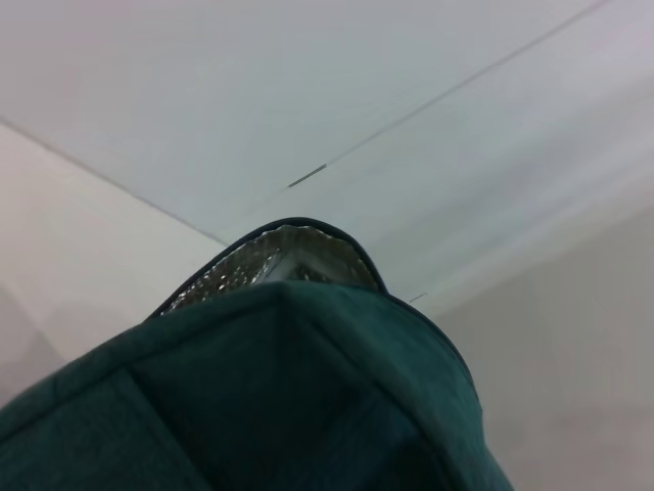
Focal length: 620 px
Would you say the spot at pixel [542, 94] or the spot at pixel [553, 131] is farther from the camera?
the spot at pixel [553, 131]
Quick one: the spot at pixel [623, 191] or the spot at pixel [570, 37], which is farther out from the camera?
the spot at pixel [623, 191]
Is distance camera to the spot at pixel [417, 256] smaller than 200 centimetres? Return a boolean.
true
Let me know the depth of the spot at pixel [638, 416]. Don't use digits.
one hundred forty-six centimetres
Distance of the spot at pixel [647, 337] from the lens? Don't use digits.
one hundred forty-nine centimetres
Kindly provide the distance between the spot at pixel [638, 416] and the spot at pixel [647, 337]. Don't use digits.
nineteen centimetres
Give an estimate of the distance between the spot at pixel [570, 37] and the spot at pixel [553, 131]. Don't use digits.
twenty centimetres
